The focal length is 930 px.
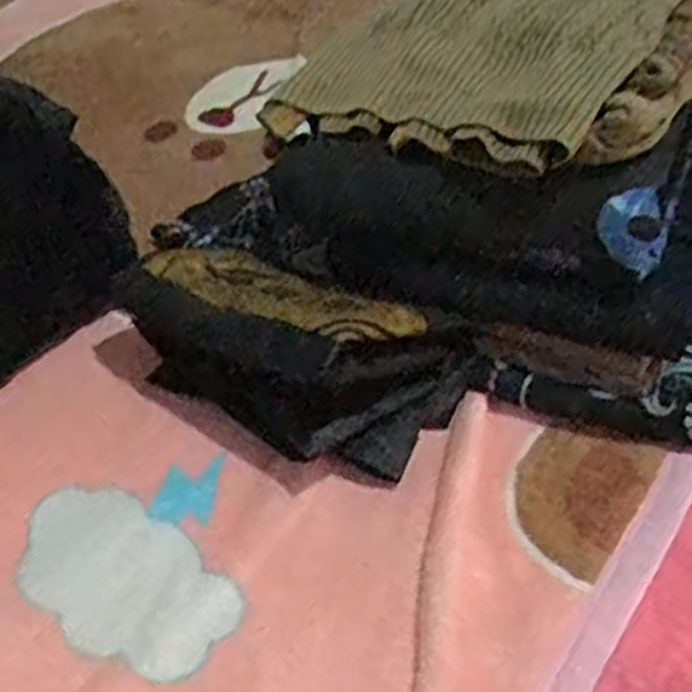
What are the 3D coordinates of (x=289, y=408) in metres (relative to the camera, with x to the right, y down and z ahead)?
(-0.029, 0.033, 0.486)

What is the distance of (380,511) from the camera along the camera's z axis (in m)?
0.481

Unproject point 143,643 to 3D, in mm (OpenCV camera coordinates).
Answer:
(-93, 136, 426)

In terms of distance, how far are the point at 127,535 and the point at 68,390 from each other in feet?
0.400

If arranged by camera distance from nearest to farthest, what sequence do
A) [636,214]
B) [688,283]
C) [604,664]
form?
[604,664] → [636,214] → [688,283]

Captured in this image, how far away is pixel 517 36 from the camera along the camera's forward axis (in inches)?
19.78

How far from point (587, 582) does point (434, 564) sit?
7.3 centimetres

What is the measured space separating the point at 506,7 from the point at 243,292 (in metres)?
0.218

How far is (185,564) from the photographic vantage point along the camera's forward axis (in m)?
0.458

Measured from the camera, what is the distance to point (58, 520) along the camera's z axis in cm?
47.7

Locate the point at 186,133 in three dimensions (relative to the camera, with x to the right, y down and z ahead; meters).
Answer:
(-0.138, -0.185, 0.813)

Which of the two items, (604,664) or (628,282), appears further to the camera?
(628,282)

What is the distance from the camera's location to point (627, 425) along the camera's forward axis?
0.502m

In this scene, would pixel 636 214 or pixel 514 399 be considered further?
pixel 514 399

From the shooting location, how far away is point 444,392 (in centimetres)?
51.2

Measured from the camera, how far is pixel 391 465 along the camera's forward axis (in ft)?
1.611

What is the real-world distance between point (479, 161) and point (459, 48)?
0.265 ft

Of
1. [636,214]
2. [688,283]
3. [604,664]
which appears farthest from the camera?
[688,283]

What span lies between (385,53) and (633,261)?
0.199 metres

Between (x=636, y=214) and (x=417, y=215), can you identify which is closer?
(x=636, y=214)

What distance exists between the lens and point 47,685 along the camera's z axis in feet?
1.343

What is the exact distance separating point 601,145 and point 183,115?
47.3 cm

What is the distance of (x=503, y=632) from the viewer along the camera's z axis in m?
0.420
